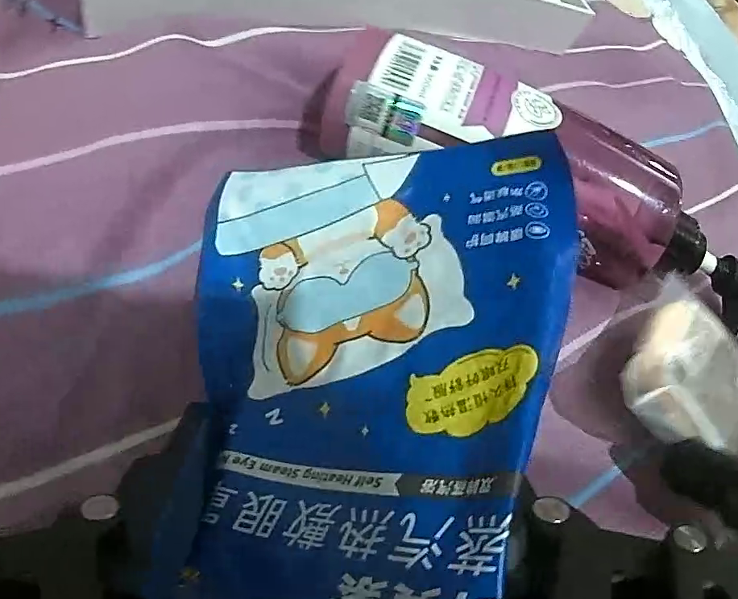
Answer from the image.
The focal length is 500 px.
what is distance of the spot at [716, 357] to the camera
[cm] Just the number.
14.6
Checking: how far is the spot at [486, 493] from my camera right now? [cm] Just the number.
8.1
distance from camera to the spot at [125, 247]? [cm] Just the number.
12.6
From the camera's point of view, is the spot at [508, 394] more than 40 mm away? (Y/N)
Y
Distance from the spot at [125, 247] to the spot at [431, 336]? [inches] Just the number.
3.5
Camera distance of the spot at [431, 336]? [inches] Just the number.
3.8
